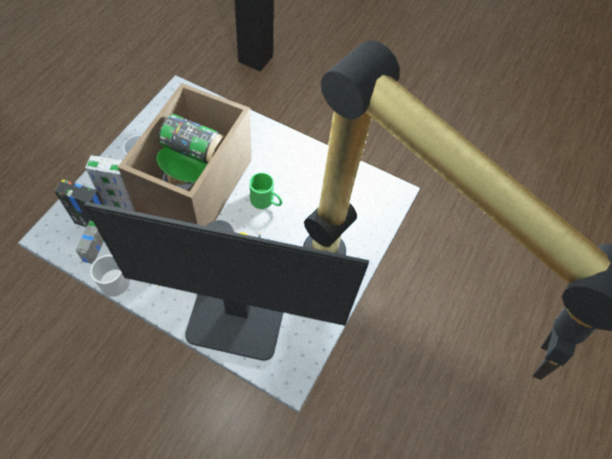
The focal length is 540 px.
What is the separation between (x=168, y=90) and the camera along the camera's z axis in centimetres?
166.0

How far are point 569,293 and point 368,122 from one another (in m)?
0.409

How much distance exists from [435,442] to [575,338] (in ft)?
4.075

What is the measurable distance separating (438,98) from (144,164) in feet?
6.279

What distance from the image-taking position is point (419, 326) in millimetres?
2199

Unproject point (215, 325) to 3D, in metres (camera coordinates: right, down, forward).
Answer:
(-0.219, 0.232, 1.287)

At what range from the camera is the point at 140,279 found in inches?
46.89

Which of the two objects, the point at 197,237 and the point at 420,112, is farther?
the point at 197,237

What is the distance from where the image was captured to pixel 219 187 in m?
1.368

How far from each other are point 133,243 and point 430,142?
585 millimetres

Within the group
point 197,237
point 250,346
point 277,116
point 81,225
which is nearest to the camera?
point 197,237

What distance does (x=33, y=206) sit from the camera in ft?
7.727

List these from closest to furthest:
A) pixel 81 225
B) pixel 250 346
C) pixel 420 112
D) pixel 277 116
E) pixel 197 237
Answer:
pixel 420 112
pixel 197 237
pixel 250 346
pixel 81 225
pixel 277 116

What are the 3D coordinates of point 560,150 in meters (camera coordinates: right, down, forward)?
(1.246, -0.387, 2.699)

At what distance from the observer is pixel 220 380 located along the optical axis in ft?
6.685

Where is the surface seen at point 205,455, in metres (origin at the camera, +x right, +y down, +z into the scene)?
(-0.361, 0.808, 1.903)

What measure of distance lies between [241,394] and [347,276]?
1220mm

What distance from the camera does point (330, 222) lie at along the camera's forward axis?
120.0 centimetres

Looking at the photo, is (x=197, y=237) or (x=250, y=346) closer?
(x=197, y=237)

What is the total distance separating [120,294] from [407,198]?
812 millimetres

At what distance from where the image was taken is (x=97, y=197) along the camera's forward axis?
1.292 meters

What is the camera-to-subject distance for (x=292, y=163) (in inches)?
61.02
